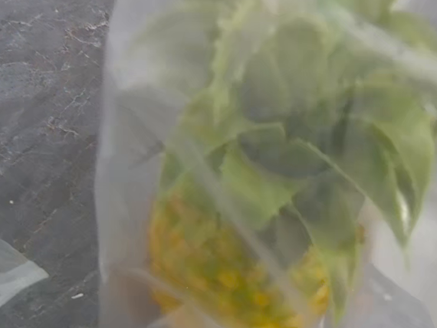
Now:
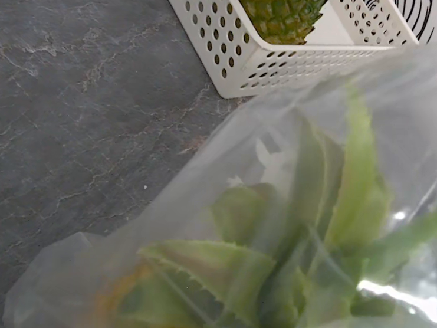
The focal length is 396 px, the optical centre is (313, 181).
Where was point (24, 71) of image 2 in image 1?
[90, 44]
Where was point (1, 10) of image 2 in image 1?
[65, 3]
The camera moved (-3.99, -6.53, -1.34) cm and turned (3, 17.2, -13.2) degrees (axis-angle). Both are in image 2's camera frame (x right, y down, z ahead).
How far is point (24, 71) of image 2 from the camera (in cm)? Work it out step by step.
In image 1: (90, 44)
Lens distortion: small, but non-square pixels can throw off triangulation
Depth by eye ~ 27.6 cm
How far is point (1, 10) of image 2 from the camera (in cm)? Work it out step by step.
In image 1: (65, 3)
Lens distortion: small, but non-square pixels can throw off triangulation
Depth by eye ~ 28.5 cm
